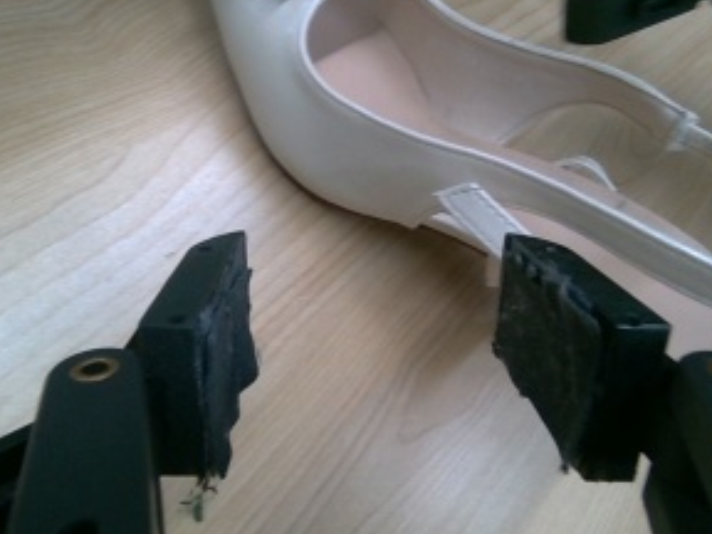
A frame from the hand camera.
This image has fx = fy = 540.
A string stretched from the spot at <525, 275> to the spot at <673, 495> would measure four centimetres.
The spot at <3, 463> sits six centimetres from the camera.
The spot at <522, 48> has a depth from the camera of eighteen centimetres.
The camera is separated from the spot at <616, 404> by eight centimetres.
